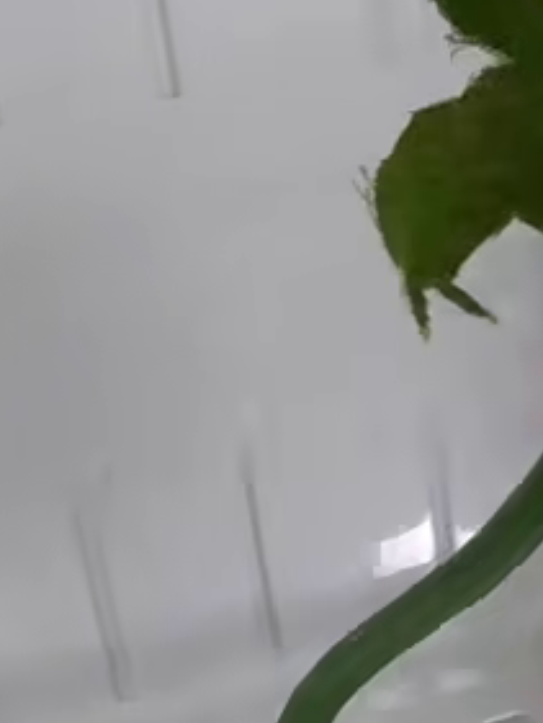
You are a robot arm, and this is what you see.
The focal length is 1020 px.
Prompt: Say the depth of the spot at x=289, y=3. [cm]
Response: 27.5 centimetres

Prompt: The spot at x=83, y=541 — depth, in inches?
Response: 12.1 inches

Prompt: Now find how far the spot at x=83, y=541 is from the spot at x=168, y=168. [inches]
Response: 4.5 inches

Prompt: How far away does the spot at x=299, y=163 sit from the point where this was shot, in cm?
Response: 28.7 centimetres

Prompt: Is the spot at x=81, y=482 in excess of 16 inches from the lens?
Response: no

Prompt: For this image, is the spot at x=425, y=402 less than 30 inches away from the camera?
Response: yes

